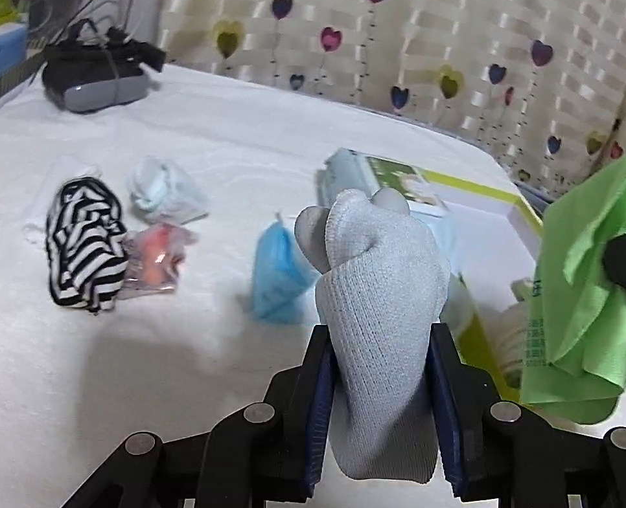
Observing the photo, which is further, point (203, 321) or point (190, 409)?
point (203, 321)

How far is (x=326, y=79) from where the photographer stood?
0.763 metres

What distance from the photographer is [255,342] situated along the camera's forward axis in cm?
25.6

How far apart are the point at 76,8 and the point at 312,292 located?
82.5 cm

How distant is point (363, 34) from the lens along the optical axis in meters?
0.718

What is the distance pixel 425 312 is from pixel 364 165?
24.9cm

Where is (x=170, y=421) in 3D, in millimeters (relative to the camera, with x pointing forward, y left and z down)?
(200, 82, 93)

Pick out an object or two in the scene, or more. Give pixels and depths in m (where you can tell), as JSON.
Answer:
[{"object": "grey sock", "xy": [382, 312], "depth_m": 0.100}, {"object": "white table", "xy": [22, 345]}]

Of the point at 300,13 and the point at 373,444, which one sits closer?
the point at 373,444

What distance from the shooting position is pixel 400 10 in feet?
2.119

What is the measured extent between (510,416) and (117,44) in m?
0.550

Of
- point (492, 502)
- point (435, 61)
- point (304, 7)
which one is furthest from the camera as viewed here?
point (435, 61)

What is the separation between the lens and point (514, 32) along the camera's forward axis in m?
0.663

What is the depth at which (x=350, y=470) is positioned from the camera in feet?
0.361

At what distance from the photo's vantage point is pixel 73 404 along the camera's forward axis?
0.613 ft

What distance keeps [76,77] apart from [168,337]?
1.133 feet

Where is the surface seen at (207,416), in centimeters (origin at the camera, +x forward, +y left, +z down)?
(20.9, 6.2, 9.2)

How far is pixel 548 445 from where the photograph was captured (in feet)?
0.198
